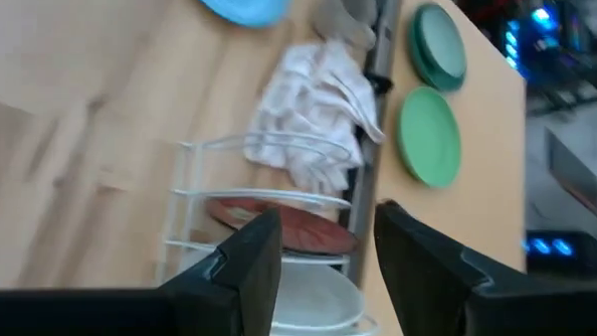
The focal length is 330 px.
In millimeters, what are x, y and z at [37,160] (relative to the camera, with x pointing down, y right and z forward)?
(-9, -312, 381)

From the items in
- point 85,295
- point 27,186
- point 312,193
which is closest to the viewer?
point 85,295

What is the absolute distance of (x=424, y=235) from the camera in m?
0.08

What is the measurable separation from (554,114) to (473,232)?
3.35 m

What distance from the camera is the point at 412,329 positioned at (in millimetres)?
83

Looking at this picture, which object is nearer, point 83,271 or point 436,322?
point 436,322

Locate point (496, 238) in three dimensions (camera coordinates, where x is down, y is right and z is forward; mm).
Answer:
(225, 631, 1041)

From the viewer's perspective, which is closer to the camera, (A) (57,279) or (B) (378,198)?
(A) (57,279)

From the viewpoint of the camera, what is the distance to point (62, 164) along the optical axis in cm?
39.5

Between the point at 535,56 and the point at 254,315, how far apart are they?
365.1cm

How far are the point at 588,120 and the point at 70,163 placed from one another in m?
4.99

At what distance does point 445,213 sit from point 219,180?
651 mm

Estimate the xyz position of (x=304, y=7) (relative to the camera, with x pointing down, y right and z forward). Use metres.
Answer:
(-0.330, 0.011, 0.672)

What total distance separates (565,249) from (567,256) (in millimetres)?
45

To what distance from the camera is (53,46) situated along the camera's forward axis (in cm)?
40.3

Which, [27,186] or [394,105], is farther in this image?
[394,105]

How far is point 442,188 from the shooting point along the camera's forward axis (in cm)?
89.1

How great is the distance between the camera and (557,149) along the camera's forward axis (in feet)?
11.58

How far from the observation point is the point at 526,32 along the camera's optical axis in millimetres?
2848

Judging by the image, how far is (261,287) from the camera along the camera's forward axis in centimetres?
8.5

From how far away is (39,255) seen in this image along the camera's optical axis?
1.217 ft

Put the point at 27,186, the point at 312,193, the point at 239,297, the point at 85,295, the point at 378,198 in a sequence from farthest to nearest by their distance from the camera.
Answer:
the point at 378,198 → the point at 312,193 → the point at 27,186 → the point at 239,297 → the point at 85,295

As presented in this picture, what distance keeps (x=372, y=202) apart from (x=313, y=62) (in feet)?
1.07
